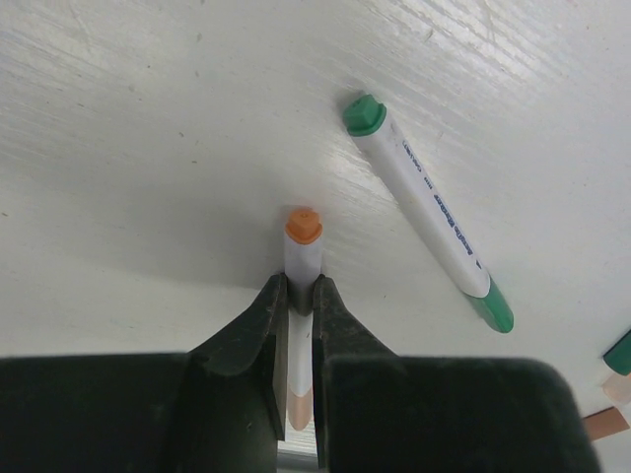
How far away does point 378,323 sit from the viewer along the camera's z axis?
0.17 metres

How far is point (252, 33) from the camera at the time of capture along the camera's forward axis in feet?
0.32

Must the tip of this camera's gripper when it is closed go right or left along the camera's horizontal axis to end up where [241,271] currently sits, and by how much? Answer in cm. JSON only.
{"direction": "left", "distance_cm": 2.3}

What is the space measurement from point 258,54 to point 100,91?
0.04 m

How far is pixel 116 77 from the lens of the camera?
3.94 inches

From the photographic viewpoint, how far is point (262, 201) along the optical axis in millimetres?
127

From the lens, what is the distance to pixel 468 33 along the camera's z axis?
10.5 centimetres

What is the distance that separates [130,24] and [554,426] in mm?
113

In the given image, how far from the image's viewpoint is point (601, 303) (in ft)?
0.59

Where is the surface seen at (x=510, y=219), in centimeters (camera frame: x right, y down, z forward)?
(7.2, -0.9, 14.5)

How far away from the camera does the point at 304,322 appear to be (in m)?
0.15

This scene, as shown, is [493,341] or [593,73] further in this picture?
[493,341]

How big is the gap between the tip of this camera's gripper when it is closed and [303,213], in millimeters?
33

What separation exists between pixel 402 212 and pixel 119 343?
0.12m

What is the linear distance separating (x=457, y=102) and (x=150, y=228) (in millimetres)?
105

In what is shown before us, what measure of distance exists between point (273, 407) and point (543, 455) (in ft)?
0.19

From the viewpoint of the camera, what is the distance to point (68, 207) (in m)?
0.12

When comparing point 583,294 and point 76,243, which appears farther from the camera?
point 583,294

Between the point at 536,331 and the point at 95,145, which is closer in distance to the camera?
the point at 95,145

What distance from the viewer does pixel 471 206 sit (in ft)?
0.46

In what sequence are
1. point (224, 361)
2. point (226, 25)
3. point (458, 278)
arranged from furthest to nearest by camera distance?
1. point (458, 278)
2. point (226, 25)
3. point (224, 361)

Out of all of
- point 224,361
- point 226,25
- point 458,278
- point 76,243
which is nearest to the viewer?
point 224,361

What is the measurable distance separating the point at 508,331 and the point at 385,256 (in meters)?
0.07

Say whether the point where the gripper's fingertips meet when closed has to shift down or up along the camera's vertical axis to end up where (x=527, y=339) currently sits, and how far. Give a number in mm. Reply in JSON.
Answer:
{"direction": "down", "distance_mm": 32}

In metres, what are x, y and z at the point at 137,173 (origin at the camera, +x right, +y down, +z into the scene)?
(-0.055, -0.021, 0.116)

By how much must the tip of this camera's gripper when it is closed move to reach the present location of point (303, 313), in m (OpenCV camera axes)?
(0.000, 0.012, 0.002)

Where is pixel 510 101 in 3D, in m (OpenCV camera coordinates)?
(0.059, -0.043, 0.118)
